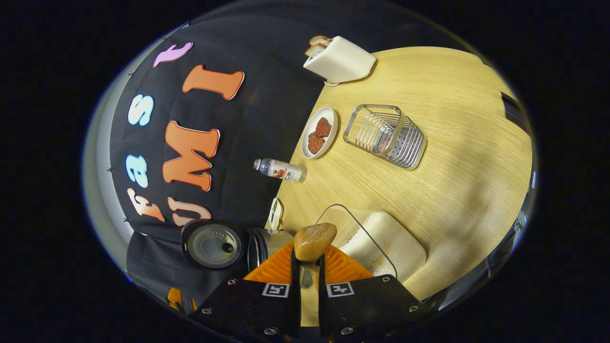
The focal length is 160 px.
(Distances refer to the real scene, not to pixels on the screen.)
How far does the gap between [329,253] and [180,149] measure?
2.629 feet

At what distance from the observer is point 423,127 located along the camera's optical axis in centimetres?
19.3

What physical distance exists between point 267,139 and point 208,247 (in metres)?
0.583

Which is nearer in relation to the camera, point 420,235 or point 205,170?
point 420,235

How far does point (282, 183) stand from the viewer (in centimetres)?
81.3

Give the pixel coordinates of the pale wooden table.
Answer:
(453,143)

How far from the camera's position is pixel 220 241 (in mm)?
399

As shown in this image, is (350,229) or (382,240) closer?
(382,240)

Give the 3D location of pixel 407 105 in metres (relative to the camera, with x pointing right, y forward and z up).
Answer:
(0.201, 0.226, 0.155)

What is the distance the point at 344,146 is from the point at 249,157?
1.623 feet

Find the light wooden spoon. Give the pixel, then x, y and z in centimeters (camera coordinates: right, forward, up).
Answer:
[313, 240], at (0.5, 9.7, -5.2)

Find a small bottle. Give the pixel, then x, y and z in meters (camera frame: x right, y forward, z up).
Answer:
(281, 170), at (-0.084, 0.506, 0.017)

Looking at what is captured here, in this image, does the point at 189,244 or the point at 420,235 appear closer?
the point at 420,235

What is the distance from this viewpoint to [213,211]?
0.776 metres

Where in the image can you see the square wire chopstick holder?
[385,137]

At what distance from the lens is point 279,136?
0.712m

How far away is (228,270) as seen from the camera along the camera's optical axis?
38.0 centimetres

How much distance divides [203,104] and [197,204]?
626 millimetres

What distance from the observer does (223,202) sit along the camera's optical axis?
77.6 cm

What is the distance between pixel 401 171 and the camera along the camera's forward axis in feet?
0.759

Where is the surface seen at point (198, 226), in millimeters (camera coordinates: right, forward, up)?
(-317, 343, -175)
